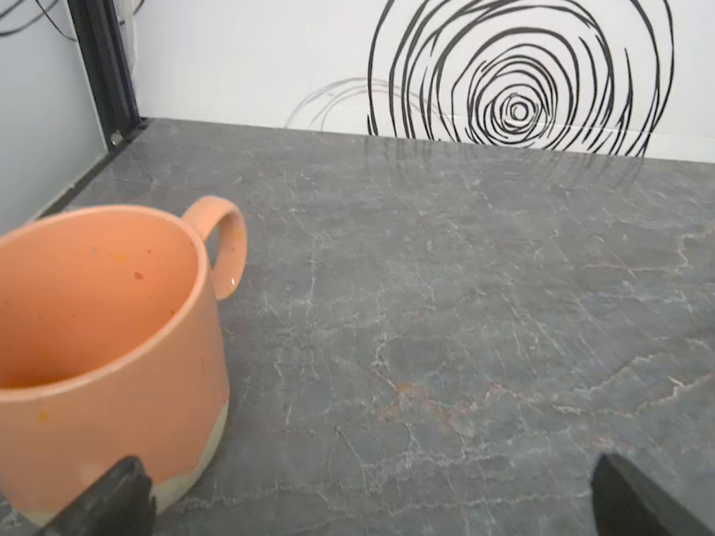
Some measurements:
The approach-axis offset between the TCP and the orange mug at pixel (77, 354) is 9.9 centimeters.
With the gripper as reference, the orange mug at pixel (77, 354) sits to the left.
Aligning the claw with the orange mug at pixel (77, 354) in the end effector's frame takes 13.1 centimeters left and 6.4 centimeters down.
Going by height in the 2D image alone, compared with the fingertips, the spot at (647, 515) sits lower.
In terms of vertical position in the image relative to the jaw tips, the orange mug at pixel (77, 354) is further up.
